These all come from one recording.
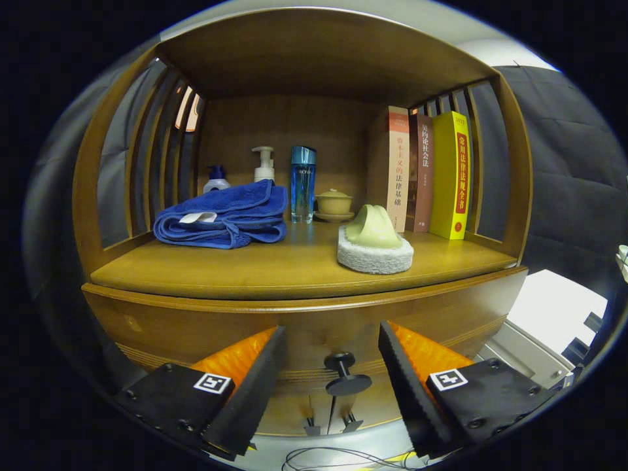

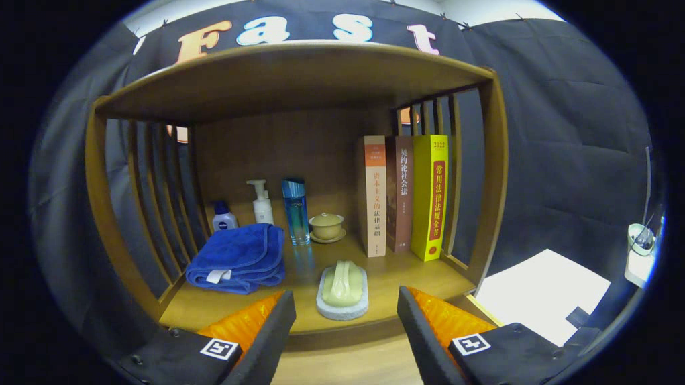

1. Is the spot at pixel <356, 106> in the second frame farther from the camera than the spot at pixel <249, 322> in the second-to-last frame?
Yes.
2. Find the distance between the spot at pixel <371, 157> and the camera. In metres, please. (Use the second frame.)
0.402
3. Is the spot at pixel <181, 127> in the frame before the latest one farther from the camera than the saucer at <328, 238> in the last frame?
No.
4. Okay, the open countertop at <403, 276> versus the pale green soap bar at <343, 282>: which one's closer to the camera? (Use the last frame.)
pale green soap bar
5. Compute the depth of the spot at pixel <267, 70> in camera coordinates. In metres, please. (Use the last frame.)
0.219
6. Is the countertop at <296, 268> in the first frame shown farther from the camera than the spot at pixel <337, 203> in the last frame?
No.
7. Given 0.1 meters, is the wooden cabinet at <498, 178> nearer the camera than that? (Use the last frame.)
No.
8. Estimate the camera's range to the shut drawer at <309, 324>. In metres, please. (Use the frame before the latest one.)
0.137
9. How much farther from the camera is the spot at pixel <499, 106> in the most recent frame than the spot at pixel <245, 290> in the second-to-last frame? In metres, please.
0.069
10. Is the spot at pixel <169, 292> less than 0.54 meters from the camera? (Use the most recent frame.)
Yes.
